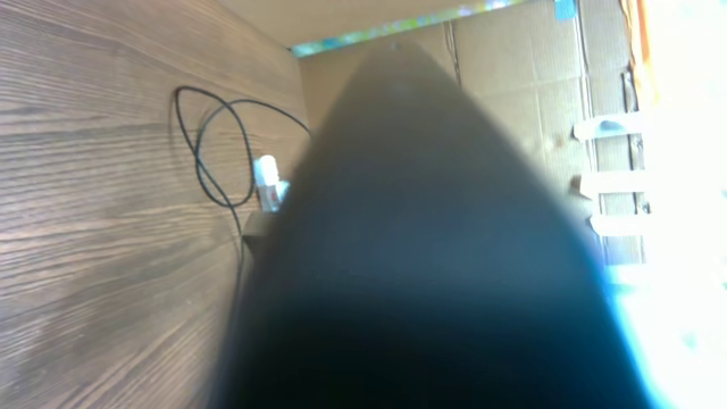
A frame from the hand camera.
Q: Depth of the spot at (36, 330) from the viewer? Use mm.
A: 338 millimetres
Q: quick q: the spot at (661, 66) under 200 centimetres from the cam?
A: Yes
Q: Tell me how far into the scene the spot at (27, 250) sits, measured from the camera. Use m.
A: 0.340 metres
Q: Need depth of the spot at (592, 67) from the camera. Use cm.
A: 92.6 centimetres
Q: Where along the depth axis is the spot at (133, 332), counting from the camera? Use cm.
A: 43.3 centimetres
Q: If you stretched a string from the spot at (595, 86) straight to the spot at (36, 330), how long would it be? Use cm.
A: 114.5 centimetres
